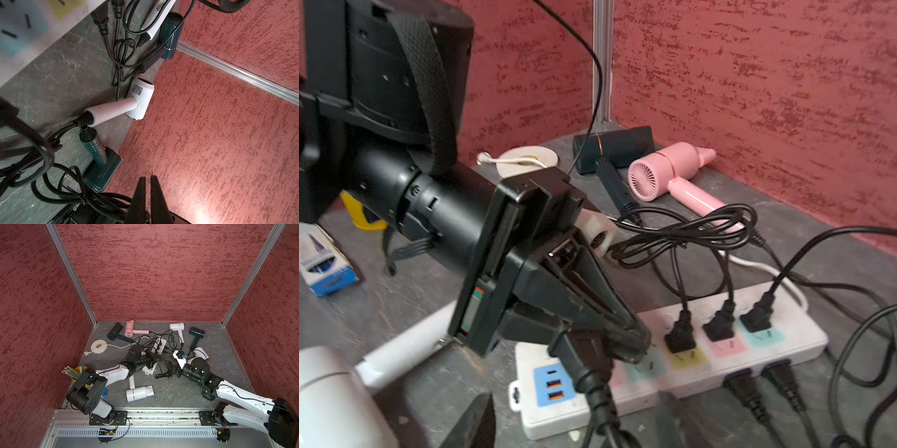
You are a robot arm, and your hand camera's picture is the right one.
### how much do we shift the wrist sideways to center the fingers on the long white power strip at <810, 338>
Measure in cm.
23.0 cm right, roughly.

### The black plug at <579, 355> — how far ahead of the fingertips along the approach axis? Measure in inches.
1.7 in along the approach axis.

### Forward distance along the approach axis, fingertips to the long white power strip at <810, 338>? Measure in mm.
About 177 mm, forward only.

